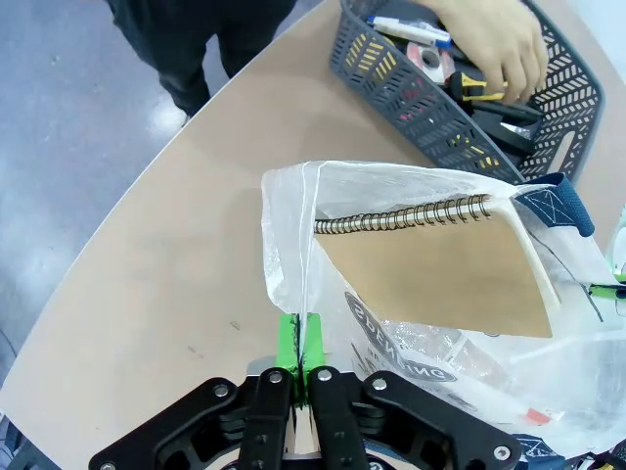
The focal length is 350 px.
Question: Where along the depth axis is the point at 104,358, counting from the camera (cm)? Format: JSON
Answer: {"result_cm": 36.0}

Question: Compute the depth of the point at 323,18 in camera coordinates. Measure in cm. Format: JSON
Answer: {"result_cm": 38.1}

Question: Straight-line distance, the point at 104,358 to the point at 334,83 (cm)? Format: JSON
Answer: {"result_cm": 42.8}

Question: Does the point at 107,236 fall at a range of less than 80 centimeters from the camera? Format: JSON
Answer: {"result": true}

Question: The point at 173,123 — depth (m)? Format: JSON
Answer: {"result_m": 1.210}

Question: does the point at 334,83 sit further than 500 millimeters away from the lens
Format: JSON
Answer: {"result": false}

